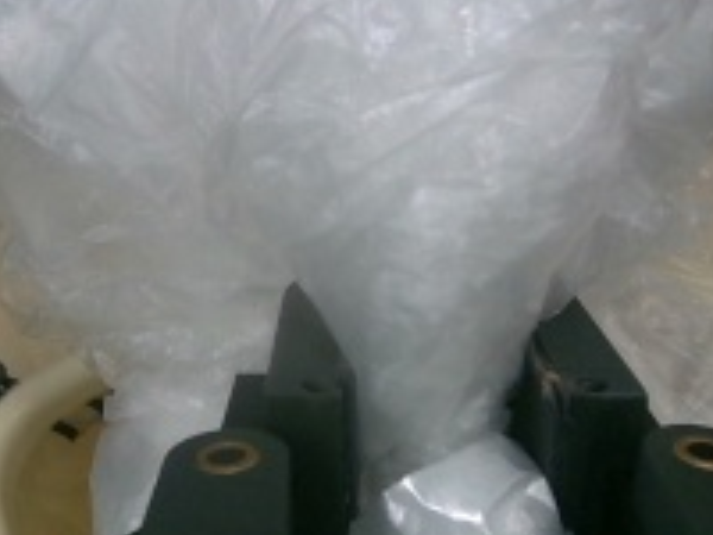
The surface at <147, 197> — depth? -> It's about 102 millimeters away.
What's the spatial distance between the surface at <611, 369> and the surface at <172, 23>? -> It's about 64 millimeters.
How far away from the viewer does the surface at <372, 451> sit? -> Maybe 83 millimeters.
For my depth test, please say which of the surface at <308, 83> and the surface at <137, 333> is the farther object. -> the surface at <137, 333>
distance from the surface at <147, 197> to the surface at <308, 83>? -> Roughly 31 millimeters in a straight line.
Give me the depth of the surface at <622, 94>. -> About 83 millimeters.
